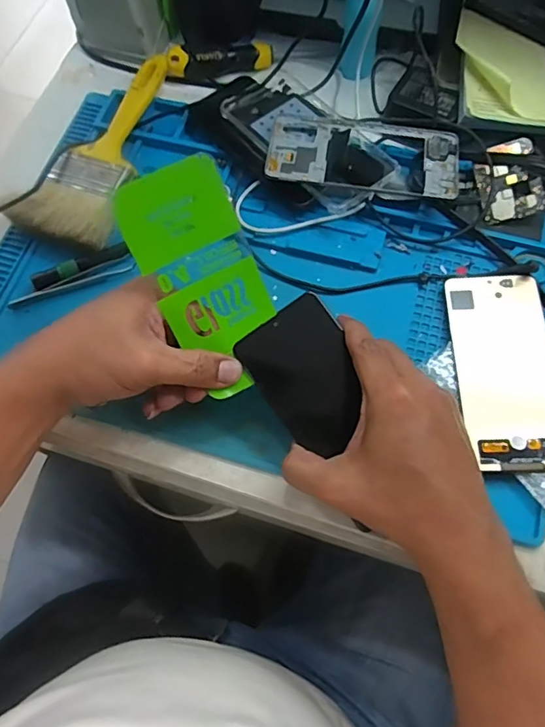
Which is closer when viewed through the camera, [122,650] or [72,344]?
[72,344]

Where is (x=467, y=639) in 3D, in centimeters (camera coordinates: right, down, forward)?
(10.9, 15.4, 27.8)

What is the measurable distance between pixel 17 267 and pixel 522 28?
1.657 feet

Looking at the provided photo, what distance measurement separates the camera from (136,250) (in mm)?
310

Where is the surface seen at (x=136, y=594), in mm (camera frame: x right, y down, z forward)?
(-132, 223, 482)

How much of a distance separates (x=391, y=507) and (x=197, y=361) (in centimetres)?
15.0

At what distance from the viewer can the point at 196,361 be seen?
1.065 ft

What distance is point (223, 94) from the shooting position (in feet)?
1.565

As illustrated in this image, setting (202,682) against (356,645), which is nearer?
(202,682)

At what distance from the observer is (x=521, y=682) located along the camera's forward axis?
0.266 m

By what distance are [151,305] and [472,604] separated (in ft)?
0.848

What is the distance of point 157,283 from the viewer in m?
0.322

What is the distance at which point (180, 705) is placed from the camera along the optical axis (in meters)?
0.307

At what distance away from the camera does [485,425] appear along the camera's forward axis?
36.4cm

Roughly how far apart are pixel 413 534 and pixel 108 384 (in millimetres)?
202

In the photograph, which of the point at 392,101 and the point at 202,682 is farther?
the point at 392,101

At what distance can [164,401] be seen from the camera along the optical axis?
0.342 m

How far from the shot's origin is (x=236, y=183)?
453 mm

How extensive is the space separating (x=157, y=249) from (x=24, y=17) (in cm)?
200.0

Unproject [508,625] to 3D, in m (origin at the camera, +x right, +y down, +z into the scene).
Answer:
(0.127, 0.141, 0.269)

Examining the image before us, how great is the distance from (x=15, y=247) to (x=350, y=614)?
474mm

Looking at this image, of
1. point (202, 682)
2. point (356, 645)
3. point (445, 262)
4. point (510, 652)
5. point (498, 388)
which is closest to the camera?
point (510, 652)

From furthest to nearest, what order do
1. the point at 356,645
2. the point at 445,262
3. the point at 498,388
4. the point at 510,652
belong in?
the point at 356,645 → the point at 445,262 → the point at 498,388 → the point at 510,652
